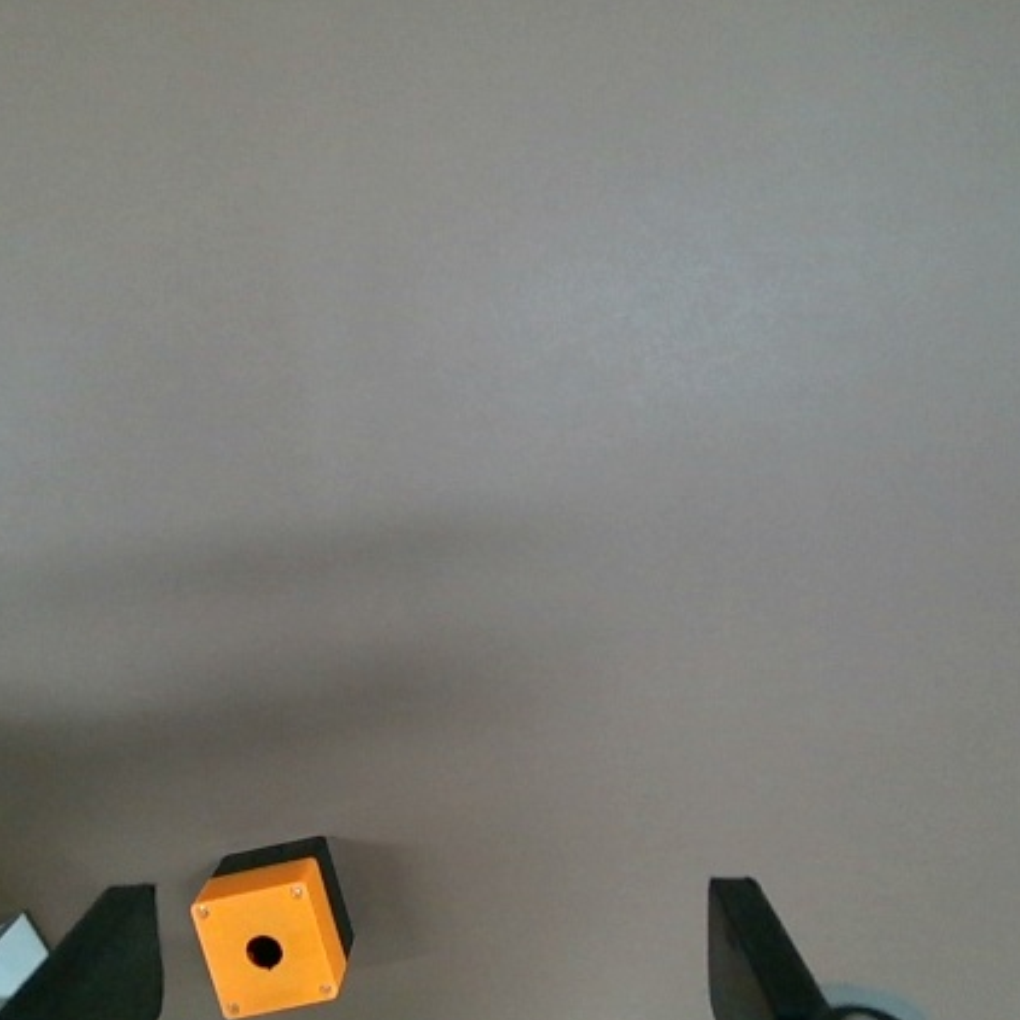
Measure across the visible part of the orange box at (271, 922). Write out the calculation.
Physical span ≈ 9.4 cm
Edges: (256, 852), (290, 1005)
Apparent span = √((290 - 256)² + (1005 - 852)²) = 157 px
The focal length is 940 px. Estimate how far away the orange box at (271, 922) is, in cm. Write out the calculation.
Distance from the camera = focal length × physical span / apparent span = 940 × 9.4 / 157 = 56.3 cm
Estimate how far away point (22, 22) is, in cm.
53.0
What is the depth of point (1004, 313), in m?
0.54
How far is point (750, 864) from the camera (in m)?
0.60
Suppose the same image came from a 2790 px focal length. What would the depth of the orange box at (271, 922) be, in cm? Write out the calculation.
Distance from the camera = focal length × physical span / apparent span = 2790 × 9.4 / 157 = 167.0 cm
